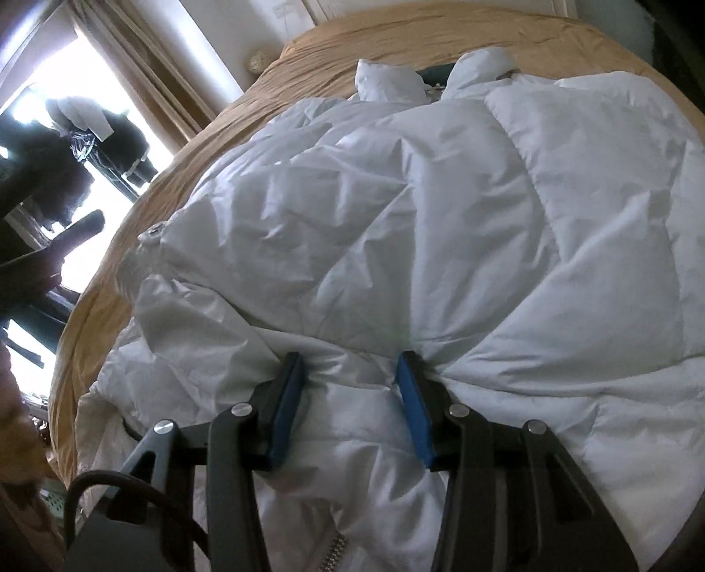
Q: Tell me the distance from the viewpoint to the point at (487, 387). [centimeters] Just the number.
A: 9.8
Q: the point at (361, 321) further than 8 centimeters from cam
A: yep
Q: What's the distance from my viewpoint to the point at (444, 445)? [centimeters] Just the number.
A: 6.5
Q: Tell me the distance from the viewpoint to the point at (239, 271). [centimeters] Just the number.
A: 12.9
